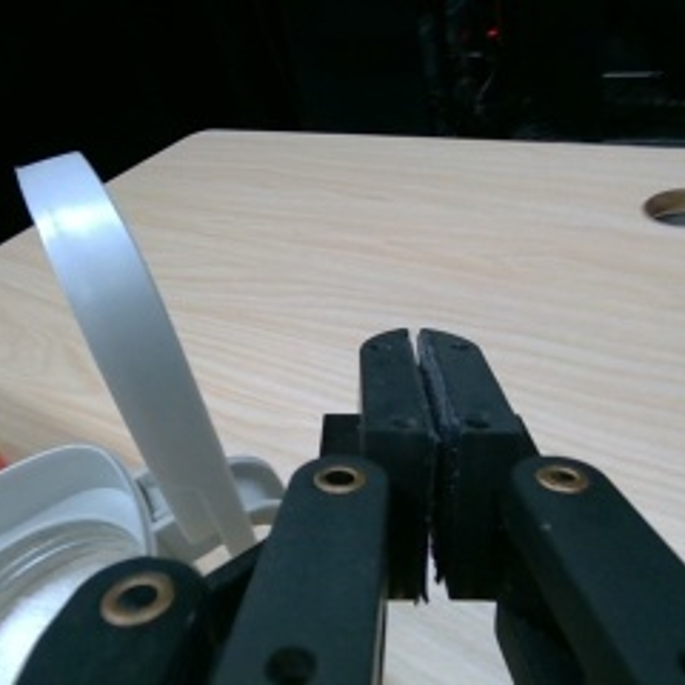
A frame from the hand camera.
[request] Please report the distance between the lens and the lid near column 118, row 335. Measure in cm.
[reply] It's about 9.0 centimeters away.
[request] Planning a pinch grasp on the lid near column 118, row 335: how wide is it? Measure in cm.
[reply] Somewhere near 1.2 centimeters.
